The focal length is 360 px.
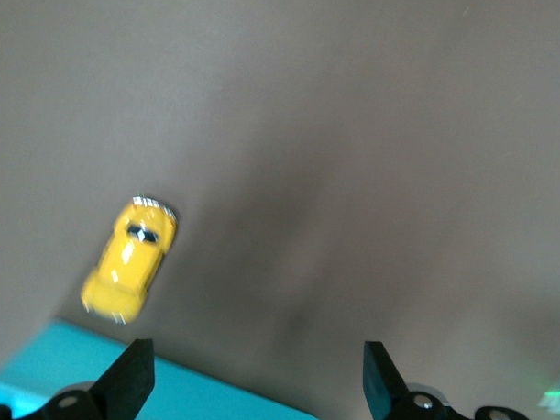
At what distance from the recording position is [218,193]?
306mm

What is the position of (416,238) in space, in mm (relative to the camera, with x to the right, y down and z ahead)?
(131, 28, 339)

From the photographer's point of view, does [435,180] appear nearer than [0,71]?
No

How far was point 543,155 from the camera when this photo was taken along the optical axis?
342mm

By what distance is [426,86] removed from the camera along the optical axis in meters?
0.308

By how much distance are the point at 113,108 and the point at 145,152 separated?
41 mm

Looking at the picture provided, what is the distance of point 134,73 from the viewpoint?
0.908 feet

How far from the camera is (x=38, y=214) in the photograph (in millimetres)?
286

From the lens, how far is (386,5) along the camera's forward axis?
0.290 meters

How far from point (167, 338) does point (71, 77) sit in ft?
0.759

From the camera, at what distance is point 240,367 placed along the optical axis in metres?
0.340

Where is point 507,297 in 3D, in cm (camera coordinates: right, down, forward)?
(24.0, 9.3, 37.0)

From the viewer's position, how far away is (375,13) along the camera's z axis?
290 mm

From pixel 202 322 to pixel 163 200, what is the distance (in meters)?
0.117

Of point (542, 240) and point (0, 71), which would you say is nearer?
point (0, 71)

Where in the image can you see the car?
(130, 258)
